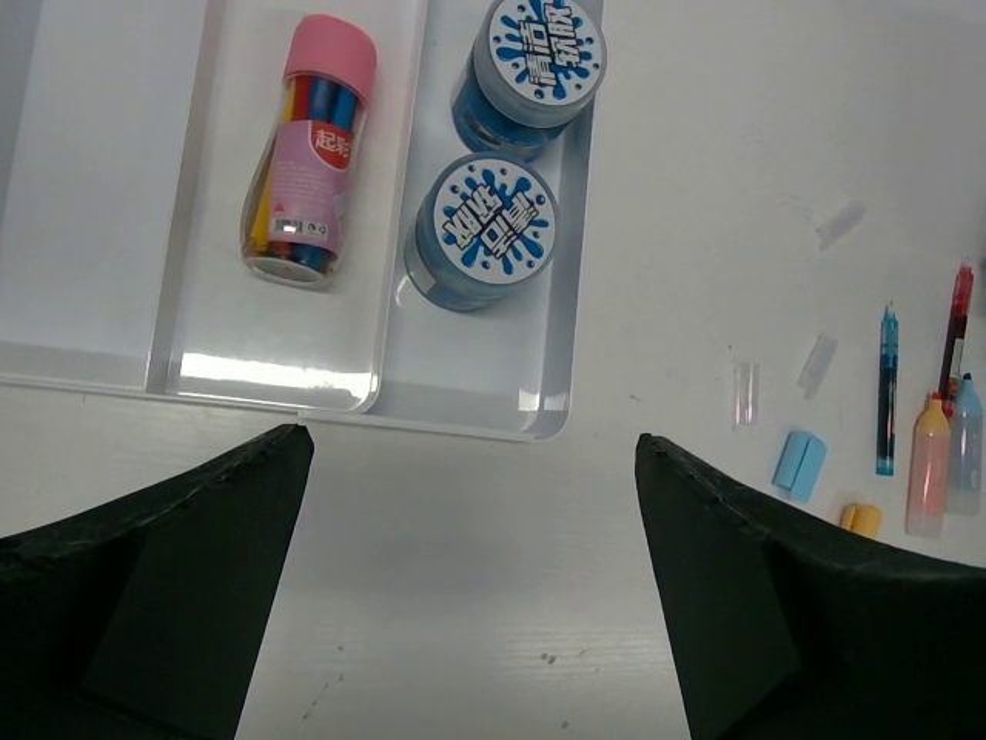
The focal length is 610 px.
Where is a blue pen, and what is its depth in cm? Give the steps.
Position in the image: (888, 332)
Endpoints: (884, 475), (891, 303)
Span in the image = sqrt((891 - 884)^2 + (475 - 303)^2) = 172 px
Physical span: about 12.3 cm
Distance from the camera = focal length * physical span / span in the image = 610 * 12.3 / 172 = 43.6 cm
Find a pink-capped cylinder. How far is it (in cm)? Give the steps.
Position in the image: (293, 230)
Endpoints: (269, 142), (353, 158)
Span in the image = sqrt((353 - 269)^2 + (158 - 142)^2) = 86 px
Physical span: about 4.1 cm
Distance from the camera = focal length * physical span / span in the image = 610 * 4.1 / 86 = 29.1 cm
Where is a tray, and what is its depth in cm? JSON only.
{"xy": [131, 299], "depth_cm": 29.4}
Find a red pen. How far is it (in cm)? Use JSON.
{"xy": [949, 381], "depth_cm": 43.7}
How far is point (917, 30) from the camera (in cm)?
45.6
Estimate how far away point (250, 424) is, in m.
0.308
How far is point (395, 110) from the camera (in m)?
0.335
